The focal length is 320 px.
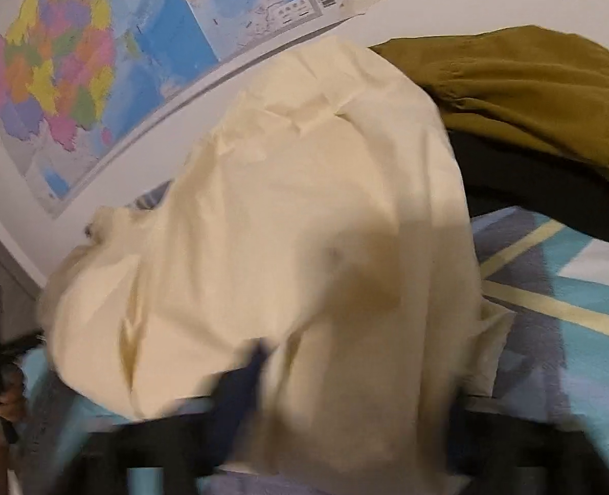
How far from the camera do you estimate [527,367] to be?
0.085m

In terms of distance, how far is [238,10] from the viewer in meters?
0.268

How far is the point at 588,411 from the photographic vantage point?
59 mm

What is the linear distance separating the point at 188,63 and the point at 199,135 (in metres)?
0.111

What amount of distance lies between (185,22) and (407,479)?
1.444 feet

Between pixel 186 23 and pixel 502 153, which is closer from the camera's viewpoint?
pixel 502 153

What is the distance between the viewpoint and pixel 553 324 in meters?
0.091

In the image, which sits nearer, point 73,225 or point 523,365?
point 523,365

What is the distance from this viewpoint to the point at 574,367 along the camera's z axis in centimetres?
7.3

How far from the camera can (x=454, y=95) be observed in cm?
15.9

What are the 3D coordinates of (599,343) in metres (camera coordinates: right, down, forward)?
(0.104, 0.032, 0.072)

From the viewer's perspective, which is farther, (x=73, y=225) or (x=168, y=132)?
(x=73, y=225)

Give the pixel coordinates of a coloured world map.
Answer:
(94, 63)

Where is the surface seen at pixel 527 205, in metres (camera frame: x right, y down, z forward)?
(0.119, -0.025, 0.139)

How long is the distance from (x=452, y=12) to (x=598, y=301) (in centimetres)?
27.0

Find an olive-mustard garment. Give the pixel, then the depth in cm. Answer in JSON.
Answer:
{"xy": [580, 105], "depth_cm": 9.3}

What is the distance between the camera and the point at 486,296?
0.389ft

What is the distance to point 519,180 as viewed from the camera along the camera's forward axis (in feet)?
0.442

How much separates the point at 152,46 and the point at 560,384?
48.9cm
